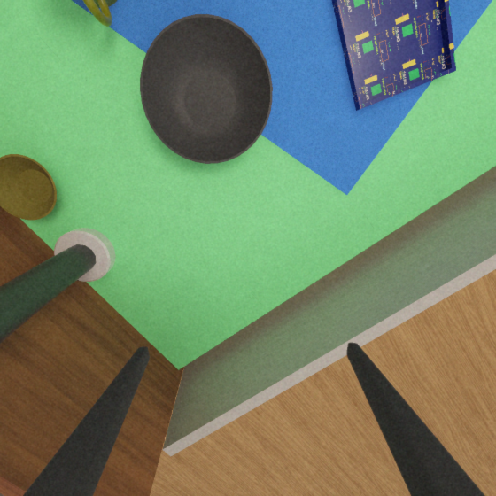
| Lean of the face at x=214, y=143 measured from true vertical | 51 deg |
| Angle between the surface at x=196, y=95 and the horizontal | 0 deg |
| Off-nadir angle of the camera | 19 deg |
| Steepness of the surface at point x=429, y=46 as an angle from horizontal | 0 deg |
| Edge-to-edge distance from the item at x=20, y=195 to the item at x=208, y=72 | 17.1cm |
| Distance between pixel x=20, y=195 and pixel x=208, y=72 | 34.6cm |
